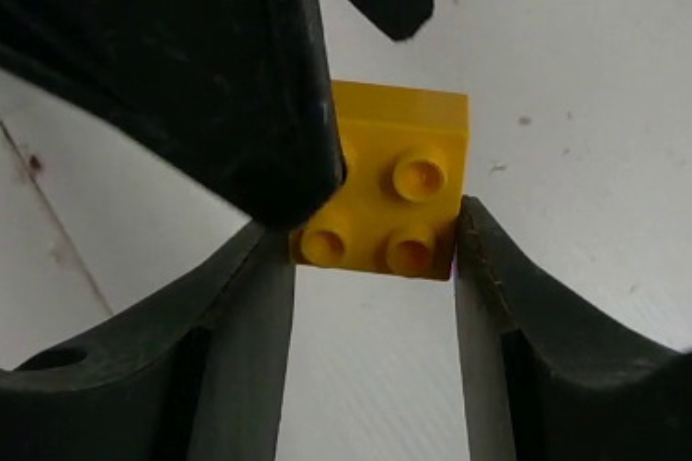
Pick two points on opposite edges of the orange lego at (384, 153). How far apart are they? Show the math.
Physical size: about 3.5 cm
Endpoints: (370, 270), (392, 88)
Apparent size = sqrt((392 - 370)^2 + (270 - 88)^2) = 183 px
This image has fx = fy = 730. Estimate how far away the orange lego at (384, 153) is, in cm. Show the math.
Depth = focal length * physical size / apparent size = 730 * 3.5 / 183 = 14.0 cm
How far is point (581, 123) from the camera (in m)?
0.357
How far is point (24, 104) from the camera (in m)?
0.343
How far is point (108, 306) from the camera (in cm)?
32.0
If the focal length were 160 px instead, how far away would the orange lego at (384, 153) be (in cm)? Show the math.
Depth = focal length * physical size / apparent size = 160 * 3.5 / 183 = 3.1 cm
